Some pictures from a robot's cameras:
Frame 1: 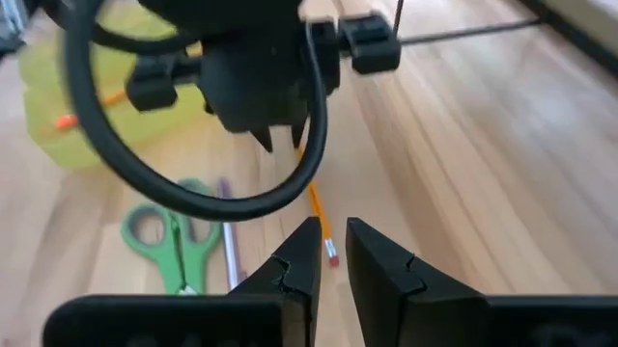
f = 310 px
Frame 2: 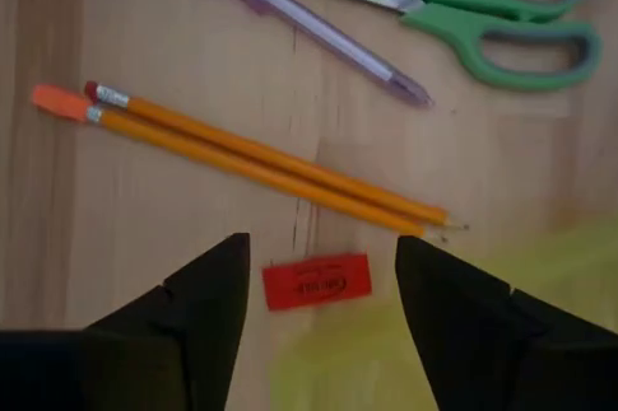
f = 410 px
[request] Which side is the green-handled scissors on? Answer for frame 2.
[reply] right
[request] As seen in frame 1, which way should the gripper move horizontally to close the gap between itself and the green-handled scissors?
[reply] left
